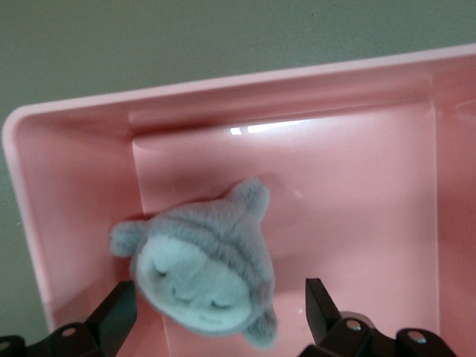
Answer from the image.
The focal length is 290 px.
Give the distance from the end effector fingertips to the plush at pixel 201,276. About 23 millimetres straight-line.
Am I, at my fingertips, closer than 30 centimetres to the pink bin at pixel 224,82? Yep.
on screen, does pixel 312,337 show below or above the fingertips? Pixel 312,337 appears below the fingertips in the shot.
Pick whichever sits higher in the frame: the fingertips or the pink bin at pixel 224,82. The pink bin at pixel 224,82 is higher in the frame.
